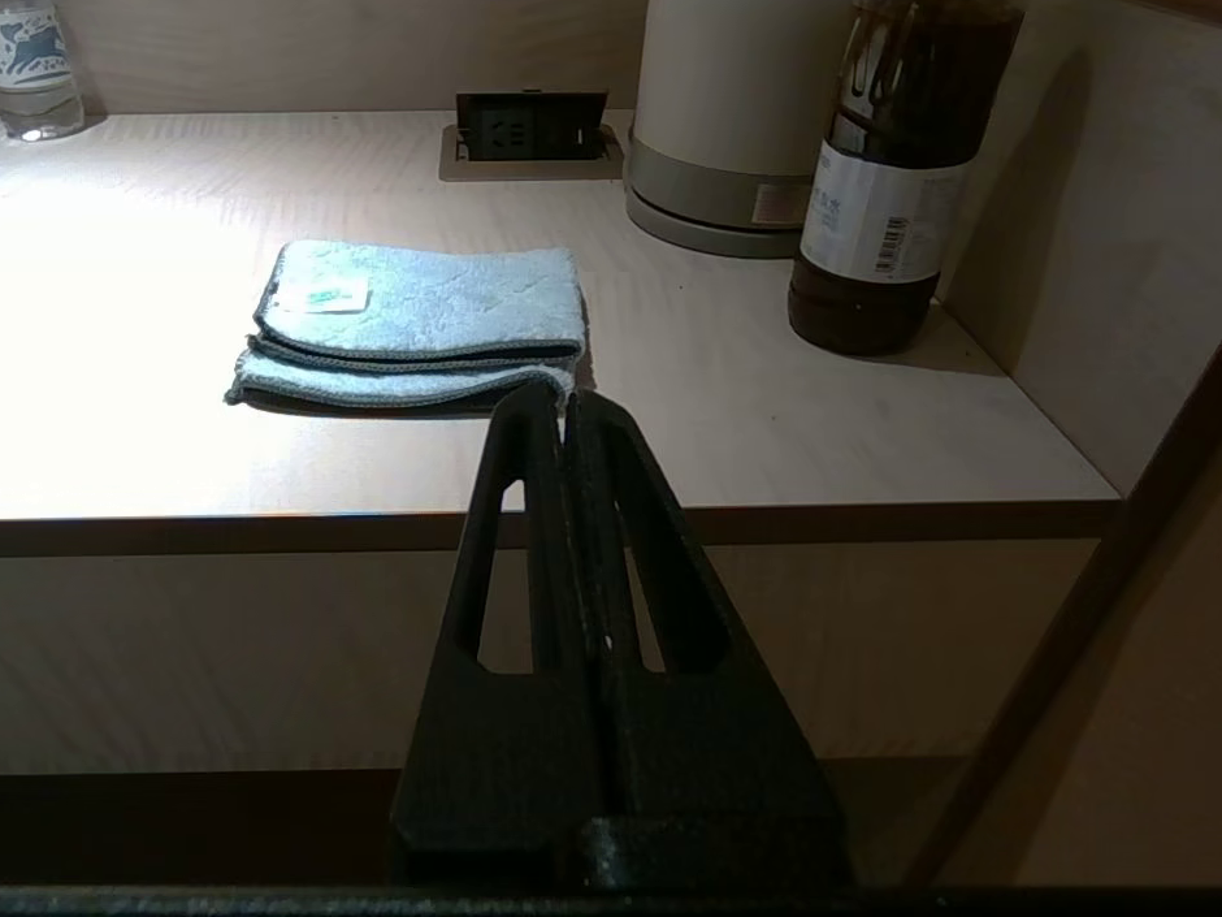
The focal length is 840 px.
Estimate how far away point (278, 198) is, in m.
0.57
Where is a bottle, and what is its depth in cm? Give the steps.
Pixel: (934, 34)
Edges: (824, 142), (965, 174)
Span in the image = √((965 − 824)² + (174 − 142)²) = 145 px
Actual span ≈ 5.8 cm
Distance from the camera = focal length × actual span / span in the image = 840 × 5.8 / 145 = 33.6 cm
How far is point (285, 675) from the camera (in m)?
0.36
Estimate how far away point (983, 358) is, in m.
0.40
